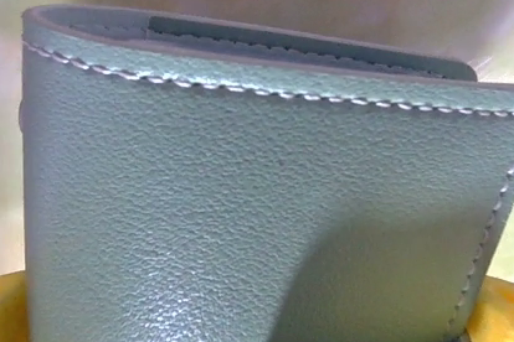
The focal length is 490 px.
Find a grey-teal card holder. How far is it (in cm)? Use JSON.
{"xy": [262, 227], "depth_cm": 6.0}
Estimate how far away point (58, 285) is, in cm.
6.4
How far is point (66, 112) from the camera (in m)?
0.055
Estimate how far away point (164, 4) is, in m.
0.094
